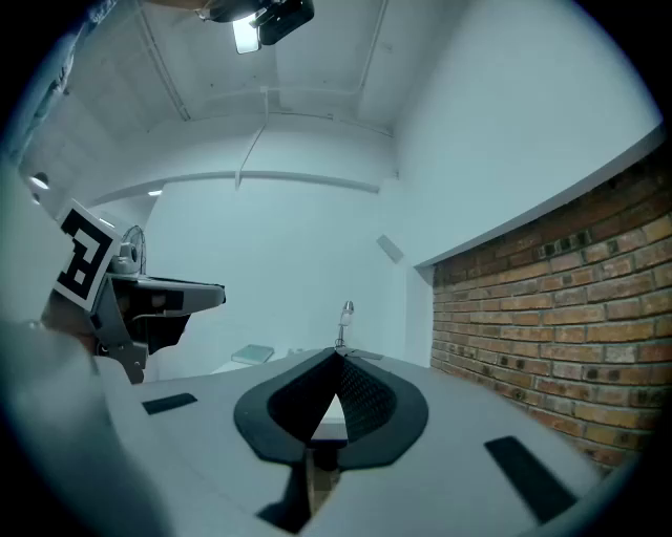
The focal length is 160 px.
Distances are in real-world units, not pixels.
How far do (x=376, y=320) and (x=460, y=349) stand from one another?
552 mm

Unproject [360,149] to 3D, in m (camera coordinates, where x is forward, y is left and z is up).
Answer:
(1.340, -0.238, 1.188)

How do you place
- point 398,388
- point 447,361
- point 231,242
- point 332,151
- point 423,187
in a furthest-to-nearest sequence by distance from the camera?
1. point 332,151
2. point 231,242
3. point 423,187
4. point 447,361
5. point 398,388

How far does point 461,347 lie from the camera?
2.106 feet

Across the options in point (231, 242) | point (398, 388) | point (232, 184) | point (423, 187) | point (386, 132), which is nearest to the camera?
point (398, 388)

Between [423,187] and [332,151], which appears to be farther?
[332,151]

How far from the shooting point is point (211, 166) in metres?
1.118

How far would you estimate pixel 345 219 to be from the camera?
3.967ft

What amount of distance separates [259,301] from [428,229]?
1167 millimetres

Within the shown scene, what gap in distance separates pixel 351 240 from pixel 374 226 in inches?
9.46

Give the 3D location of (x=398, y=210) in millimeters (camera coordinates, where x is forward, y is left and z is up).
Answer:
(1109, -466, 446)

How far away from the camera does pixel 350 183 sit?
4.096 ft

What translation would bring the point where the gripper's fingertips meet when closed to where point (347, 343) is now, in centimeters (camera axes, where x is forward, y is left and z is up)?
(89.0, -7.7, -44.2)

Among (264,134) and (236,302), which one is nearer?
(236,302)

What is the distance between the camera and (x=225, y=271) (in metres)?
1.002

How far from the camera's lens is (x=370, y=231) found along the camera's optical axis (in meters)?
1.212

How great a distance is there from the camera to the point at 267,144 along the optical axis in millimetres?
1241

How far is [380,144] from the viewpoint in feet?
4.602

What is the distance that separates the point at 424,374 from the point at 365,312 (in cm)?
103.6

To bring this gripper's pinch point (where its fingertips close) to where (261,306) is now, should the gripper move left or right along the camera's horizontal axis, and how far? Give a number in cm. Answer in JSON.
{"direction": "left", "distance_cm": 48.9}

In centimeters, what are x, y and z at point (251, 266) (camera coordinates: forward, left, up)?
(103.5, 59.7, 1.7)

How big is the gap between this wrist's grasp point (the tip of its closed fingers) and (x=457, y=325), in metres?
0.924

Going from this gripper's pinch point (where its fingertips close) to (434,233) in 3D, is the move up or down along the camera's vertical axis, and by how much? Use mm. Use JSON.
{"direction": "up", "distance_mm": 257}

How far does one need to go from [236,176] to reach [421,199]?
58.60 inches

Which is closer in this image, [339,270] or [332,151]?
[339,270]

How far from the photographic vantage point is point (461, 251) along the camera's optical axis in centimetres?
67.0

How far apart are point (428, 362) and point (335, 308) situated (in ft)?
2.364
